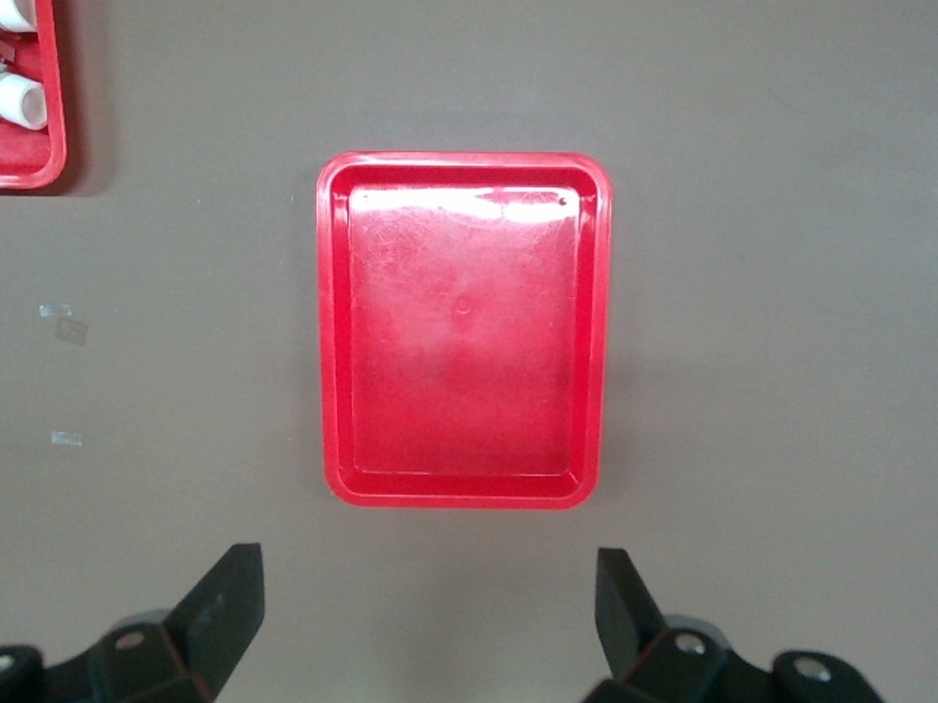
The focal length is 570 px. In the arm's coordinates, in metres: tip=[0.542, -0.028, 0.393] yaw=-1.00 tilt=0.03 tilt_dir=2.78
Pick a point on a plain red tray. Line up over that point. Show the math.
Plain red tray: pixel (463, 262)
Going straight down, the gripper lands at: (467, 360)
Error right in the picture ≈ -0.001 m
Error up in the picture ≈ 0.095 m
Picture right, in the arm's axes = (cos(yaw), sin(yaw)) = (cos(-1.00), sin(-1.00)) = (0.540, -0.841)
Picture up, in the arm's axes = (-sin(yaw), cos(yaw)) = (0.841, 0.540)
Move = error right · picture right + error up · picture up = -0.001 · (0.540, -0.841) + 0.095 · (0.841, 0.540) = (0.079, 0.052) m
Target = tip + move = (0.542, -0.028) + (0.079, 0.052) = (0.621, 0.024) m
Distance to move = √(0.079² + 0.052²) = 0.095 m
Lined up before moving (within 0.02 m)? 0.095 ≥ 0.02, so no
